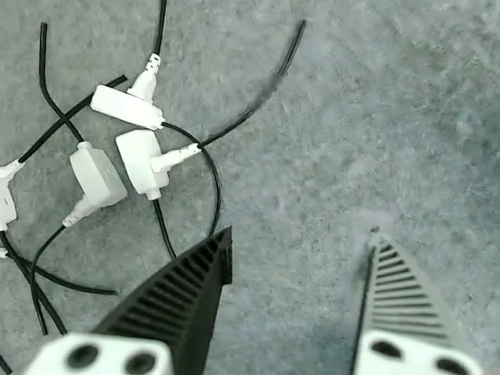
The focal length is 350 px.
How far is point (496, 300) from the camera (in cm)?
24.0
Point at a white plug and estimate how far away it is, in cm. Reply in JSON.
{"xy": [98, 177], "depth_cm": 28.5}
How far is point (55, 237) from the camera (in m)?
0.308
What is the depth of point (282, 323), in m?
0.278
